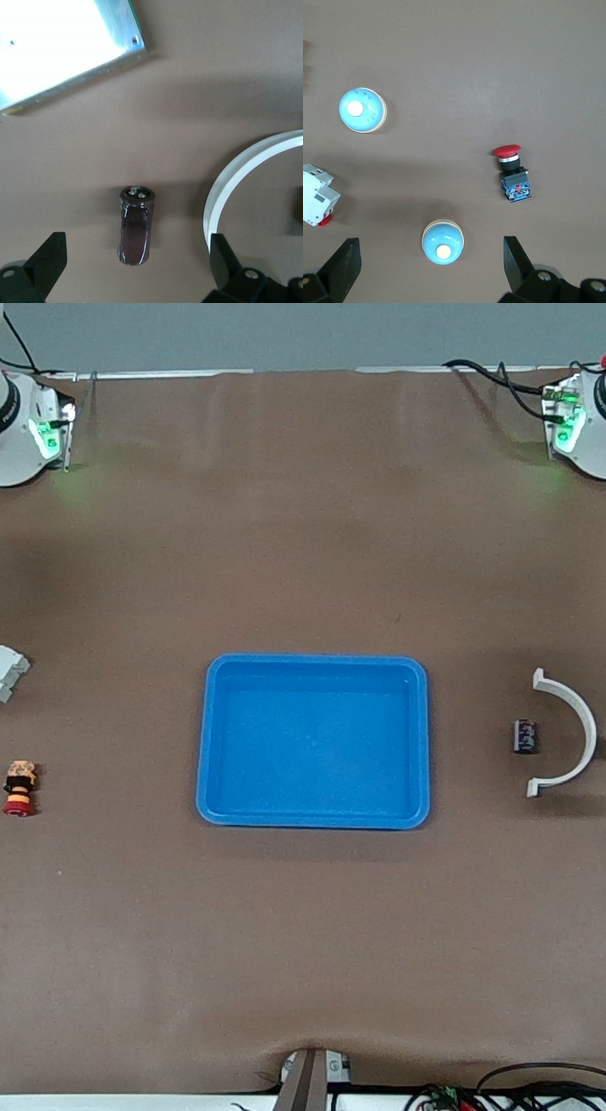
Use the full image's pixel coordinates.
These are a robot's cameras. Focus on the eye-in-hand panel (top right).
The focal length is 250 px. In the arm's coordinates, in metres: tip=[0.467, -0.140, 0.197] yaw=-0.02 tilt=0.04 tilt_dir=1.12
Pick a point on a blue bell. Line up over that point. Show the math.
Blue bell: pixel (442, 241)
Spot straight below the gripper: (436, 181)
Error right in the picture ~ 0.008 m
Error up in the picture ~ -0.079 m
Picture right, in the arm's axes = (cos(yaw), sin(yaw)) = (cos(-0.02), sin(-0.02)) = (1.000, -0.020)
Picture up, in the arm's axes = (-sin(yaw), cos(yaw)) = (0.020, 1.000)
Move = error right * picture right + error up * picture up = 0.008 * (1.000, -0.020) + (-0.079) * (0.020, 1.000) = (0.006, -0.079) m
New position = tip + move = (0.467, -0.140) + (0.006, -0.079) = (0.473, -0.219) m
Length of the move = sqrt(0.006**2 + (-0.079)**2) = 0.079 m
Already lined up (within 0.02 m)? 0.079 >= 0.02, so no
